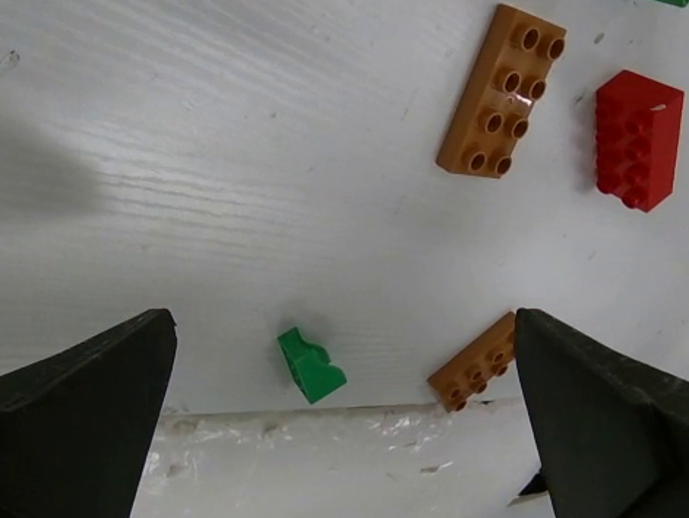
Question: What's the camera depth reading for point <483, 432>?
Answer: The camera sees point <483, 432> at a depth of 15.5 inches.

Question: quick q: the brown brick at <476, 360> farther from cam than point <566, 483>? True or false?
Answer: true

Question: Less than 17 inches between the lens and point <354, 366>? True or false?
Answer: true

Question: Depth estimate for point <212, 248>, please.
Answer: Point <212, 248> is at a depth of 7.7 inches.

